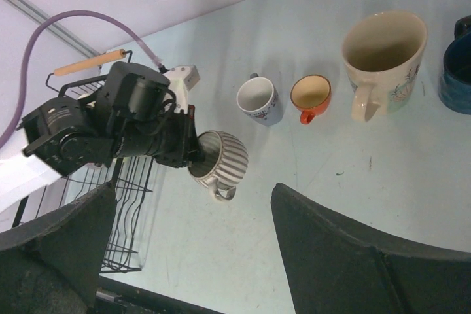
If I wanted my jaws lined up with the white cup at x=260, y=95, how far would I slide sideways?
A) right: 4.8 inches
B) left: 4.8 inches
A) right: 4.8 inches

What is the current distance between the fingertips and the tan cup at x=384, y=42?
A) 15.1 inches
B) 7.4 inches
A) 15.1 inches

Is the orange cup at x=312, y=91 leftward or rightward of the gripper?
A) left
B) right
B) right

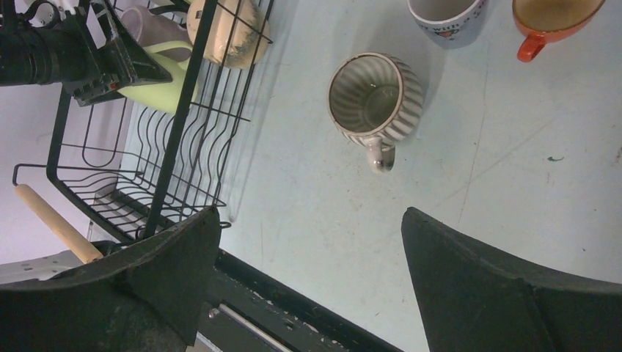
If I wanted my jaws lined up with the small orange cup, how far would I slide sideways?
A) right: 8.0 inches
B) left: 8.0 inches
A) right: 8.0 inches

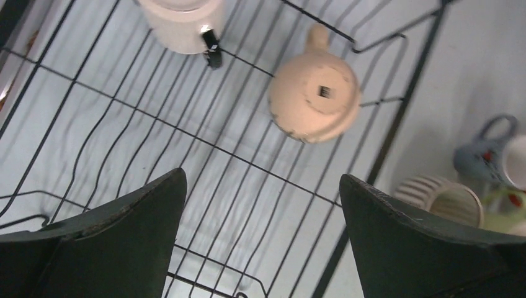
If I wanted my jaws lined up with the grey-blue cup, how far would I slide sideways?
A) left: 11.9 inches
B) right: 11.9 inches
B) right: 11.9 inches

